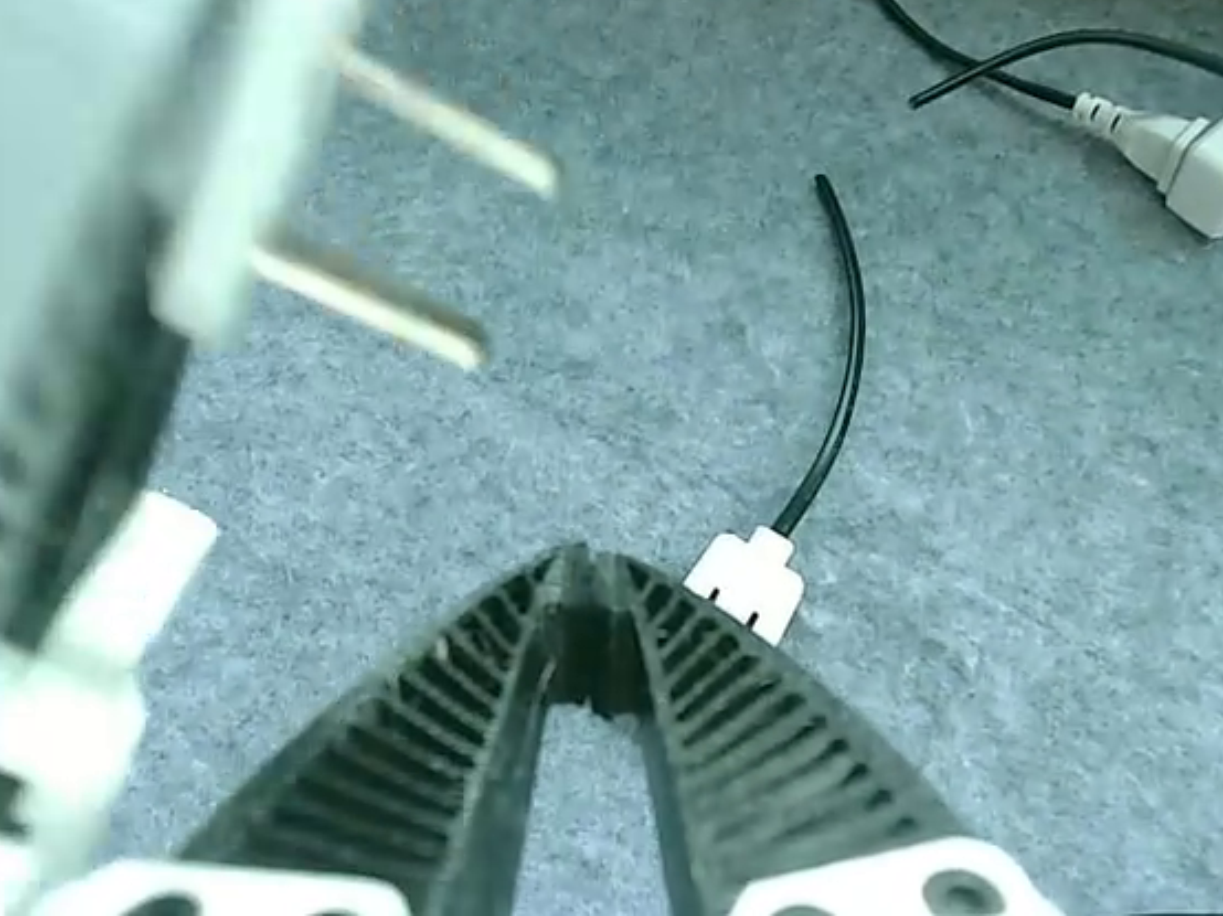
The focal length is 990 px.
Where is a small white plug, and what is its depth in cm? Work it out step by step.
Location: (740, 574)
Endpoints: (710, 545), (798, 604)
Apparent size = √((798 − 710)² + (604 − 545)²) = 106 px
Physical size ≈ 2.8 cm
Depth = focal length × physical size / apparent size = 990 × 2.8 / 106 = 26.2 cm
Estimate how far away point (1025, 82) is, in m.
0.320
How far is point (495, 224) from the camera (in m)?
0.327
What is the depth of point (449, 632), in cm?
10.4
